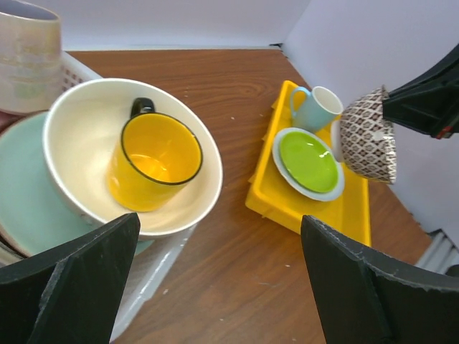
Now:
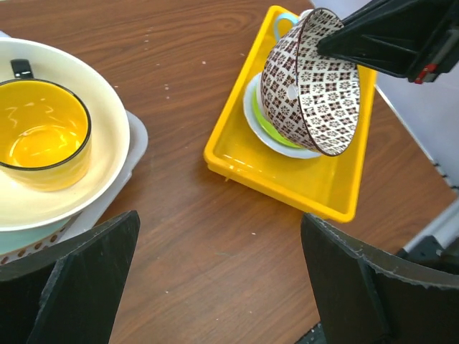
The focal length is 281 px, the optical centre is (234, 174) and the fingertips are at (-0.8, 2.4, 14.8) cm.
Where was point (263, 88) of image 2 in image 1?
[347, 132]
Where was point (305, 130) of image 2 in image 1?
[385, 162]
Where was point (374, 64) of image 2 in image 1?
[407, 124]
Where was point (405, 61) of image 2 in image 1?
[428, 123]
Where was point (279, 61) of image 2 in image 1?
[364, 115]
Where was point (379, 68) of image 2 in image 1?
[411, 128]
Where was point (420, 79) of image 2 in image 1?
[440, 136]
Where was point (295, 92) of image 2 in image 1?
[381, 135]
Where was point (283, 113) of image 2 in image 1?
[367, 150]
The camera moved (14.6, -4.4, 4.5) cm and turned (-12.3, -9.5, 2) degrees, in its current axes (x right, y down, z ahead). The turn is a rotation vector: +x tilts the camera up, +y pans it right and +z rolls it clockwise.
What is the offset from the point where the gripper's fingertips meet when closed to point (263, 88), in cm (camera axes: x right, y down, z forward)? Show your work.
Match in image 1: (347, 132)
Lens distortion: small
Corrected for the turn = (347, 132) rotated by (12.3, 9.5, -2) degrees = (412, 55)
Shift in x = 412 - 263 = 149 px
Pixels from centre = 412 - 234 = 178 px
Depth = (focal length * move right - pixels from centre * move ahead) / shift = (281 * 14.6 - 178 * 4.5) / 149 = (4102.6 - 801) / 149 = 3301.6 / 149 = 22.2 cm
Right of the camera = (x - centre x) * depth / focal length = (263 - 234) * 22.2 / 281 = 2.3 cm
Down from the camera = (y - centre y) * depth / focal length = (88 - 174) * 22.2 / 281 = -6.8 cm
From the fingertips = (right, down, depth) - fingertips = (2.3, -6.8, 22.2) - (-0.8, 2.4, 14.8) = (3.1, -9.2, 7.4) cm
Between the fingers? no
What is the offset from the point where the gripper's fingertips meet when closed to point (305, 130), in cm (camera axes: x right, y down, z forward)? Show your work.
Match in image 1: (385, 162)
Lens distortion: small
Corrected for the turn = (385, 162) rotated by (12.3, 9.5, -2) degrees = (457, 88)
Shift in x = 457 - 305 = 152 px
Pixels from centre = 457 - 234 = 223 px
Depth = (focal length * move right - pixels from centre * move ahead) / shift = (281 * 14.6 - 223 * 4.5) / 152 = (4102.6 - 1003.5) / 152 = 3099.1 / 152 = 20.4 cm
Right of the camera = (x - centre x) * depth / focal length = (305 - 234) * 20.4 / 281 = 5.2 cm
Down from the camera = (y - centre y) * depth / focal length = (130 - 174) * 20.4 / 281 = -3.2 cm
From the fingertips = (right, down, depth) - fingertips = (5.2, -3.2, 20.4) - (-0.8, 2.4, 14.8) = (6.0, -5.6, 5.6) cm
Between the fingers? no
